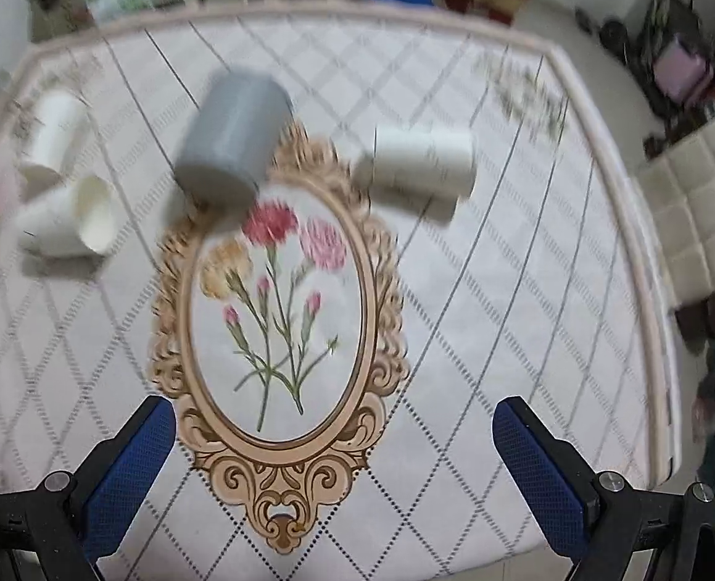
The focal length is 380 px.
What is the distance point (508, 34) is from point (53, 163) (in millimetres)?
647

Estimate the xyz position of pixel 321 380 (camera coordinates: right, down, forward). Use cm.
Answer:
(-2.8, 7.0, 29.1)

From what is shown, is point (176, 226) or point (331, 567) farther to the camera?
point (176, 226)

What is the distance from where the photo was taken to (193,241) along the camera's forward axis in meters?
0.307

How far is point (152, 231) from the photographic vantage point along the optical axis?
303 mm

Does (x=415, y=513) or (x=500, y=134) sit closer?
(x=415, y=513)

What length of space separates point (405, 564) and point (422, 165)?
0.334 metres

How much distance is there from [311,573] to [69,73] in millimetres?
646

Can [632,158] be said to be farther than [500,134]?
Yes

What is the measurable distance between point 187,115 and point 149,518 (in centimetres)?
38.8

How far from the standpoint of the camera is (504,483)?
0.287 meters

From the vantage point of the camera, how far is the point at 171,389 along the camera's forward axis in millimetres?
269

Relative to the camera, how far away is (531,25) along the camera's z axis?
1716 mm

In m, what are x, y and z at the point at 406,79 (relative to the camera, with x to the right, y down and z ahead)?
(0.061, -0.249, 0.400)

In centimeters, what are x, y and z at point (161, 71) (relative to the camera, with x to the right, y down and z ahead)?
(-23.1, -26.5, 35.8)

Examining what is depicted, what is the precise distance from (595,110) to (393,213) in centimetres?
40.6

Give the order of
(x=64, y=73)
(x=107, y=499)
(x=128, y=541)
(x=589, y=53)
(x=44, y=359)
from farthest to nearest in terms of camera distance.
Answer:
(x=589, y=53), (x=64, y=73), (x=44, y=359), (x=128, y=541), (x=107, y=499)

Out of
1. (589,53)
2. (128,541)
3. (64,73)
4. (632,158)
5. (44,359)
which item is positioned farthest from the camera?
(589,53)

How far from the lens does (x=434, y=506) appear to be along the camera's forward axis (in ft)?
0.900

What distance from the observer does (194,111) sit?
0.346 m

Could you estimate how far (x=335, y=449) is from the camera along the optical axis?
0.277 m

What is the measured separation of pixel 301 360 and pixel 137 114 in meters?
0.321

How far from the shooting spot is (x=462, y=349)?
0.316 meters
